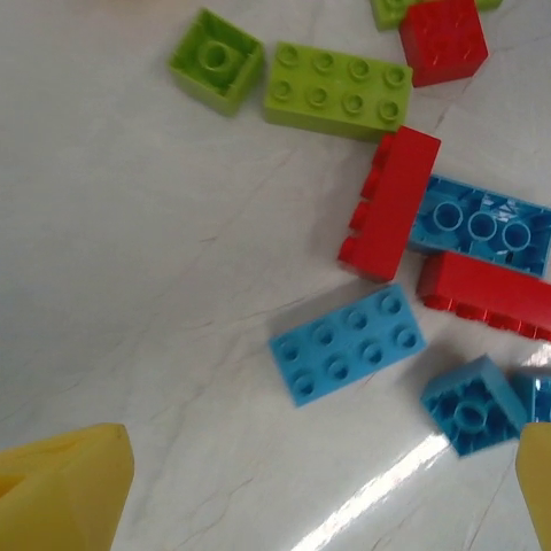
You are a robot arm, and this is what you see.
A horizontal line sweeps down the photo from the top edge. Which of the studs-up blue brick located at (371,333) or the red lego located at (394,186) does it touch first?
the red lego
Compared with the spot now at the image centre, does the studs-up blue brick located at (371,333) slip out of the picture later or earlier when the camera turns right?
later
